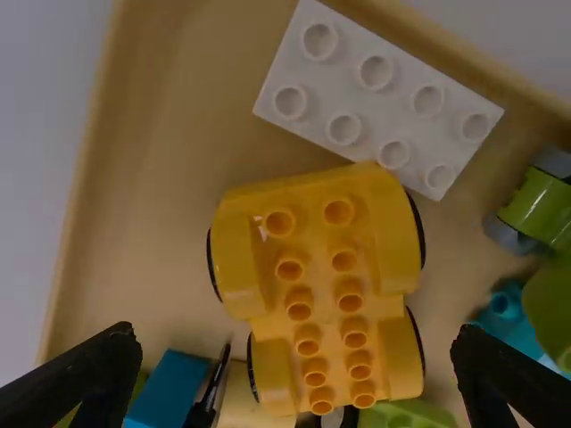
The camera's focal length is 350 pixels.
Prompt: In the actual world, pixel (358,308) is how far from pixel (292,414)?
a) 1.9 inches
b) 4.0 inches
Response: a

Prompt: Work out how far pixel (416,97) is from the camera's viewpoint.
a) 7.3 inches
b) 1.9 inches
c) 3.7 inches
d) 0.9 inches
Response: c

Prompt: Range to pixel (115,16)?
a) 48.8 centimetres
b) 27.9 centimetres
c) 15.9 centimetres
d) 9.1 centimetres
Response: d

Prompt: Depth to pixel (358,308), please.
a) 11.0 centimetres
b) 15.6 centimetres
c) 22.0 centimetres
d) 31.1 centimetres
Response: a

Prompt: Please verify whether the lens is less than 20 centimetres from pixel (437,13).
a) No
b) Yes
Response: b

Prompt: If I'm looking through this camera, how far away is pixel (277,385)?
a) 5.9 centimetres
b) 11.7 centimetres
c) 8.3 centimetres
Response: b

